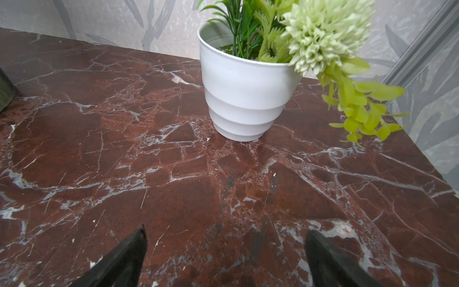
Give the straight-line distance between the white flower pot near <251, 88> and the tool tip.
The white flower pot near <251, 88> is 122 millimetres away.

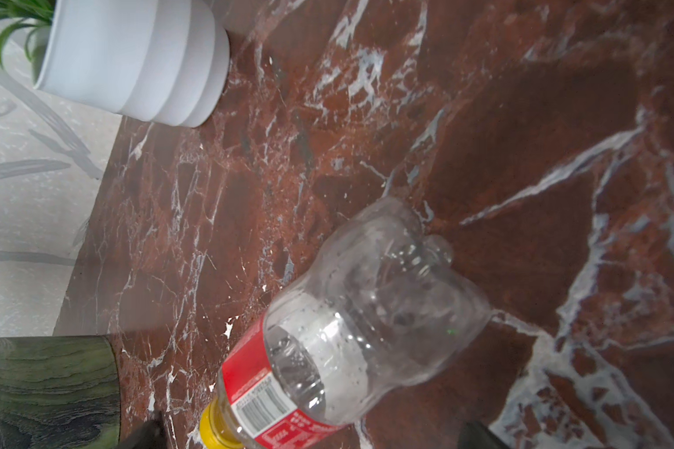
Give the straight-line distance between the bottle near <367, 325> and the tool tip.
The bottle near <367, 325> is 38 millimetres away.

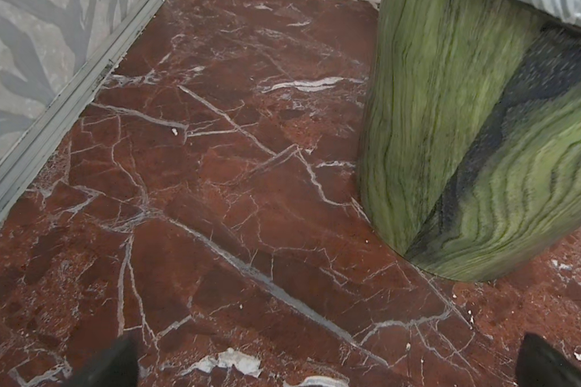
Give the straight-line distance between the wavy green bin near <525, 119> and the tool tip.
The wavy green bin near <525, 119> is 137 millimetres away.

